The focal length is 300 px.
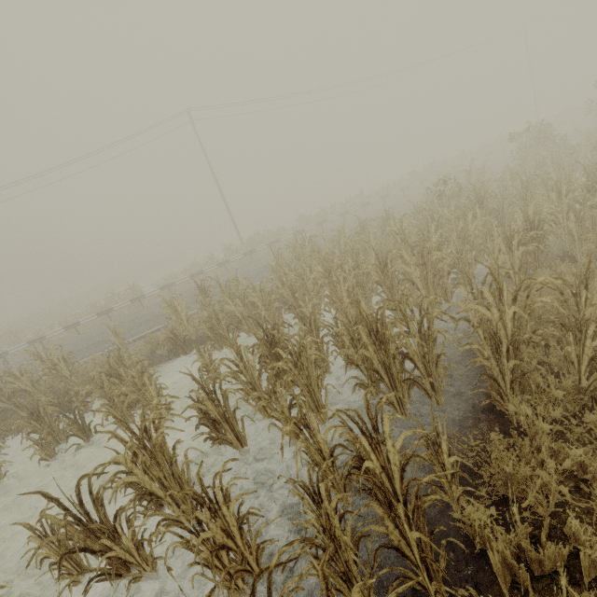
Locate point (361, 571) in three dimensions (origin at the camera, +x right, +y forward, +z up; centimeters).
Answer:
(61, 291, -266)

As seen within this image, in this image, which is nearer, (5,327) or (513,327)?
(513,327)

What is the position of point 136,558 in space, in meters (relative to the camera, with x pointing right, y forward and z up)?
(-1.90, 3.51, -3.05)

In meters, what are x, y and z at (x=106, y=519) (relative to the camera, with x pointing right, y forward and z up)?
(-2.32, 3.61, -2.67)

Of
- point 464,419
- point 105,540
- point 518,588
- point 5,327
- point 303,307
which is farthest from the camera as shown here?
point 5,327

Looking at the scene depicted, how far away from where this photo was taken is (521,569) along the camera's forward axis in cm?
231

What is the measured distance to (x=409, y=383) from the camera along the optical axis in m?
4.44

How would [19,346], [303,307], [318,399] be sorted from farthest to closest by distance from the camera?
[19,346]
[303,307]
[318,399]

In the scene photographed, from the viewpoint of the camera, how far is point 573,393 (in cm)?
337

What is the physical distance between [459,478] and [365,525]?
3.83ft

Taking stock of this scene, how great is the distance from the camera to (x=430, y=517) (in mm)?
3100

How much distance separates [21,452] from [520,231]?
45.8 ft

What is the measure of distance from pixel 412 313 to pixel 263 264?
1413cm

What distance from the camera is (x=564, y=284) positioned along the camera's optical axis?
3.15 meters

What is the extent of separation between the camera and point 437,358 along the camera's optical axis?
4.03m

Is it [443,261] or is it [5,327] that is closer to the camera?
[443,261]

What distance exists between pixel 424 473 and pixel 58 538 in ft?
12.9

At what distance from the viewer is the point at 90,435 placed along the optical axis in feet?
23.3

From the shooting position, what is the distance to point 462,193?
12.1 m

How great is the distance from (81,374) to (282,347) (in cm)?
847

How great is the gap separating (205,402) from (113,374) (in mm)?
4315

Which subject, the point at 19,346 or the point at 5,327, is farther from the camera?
the point at 5,327
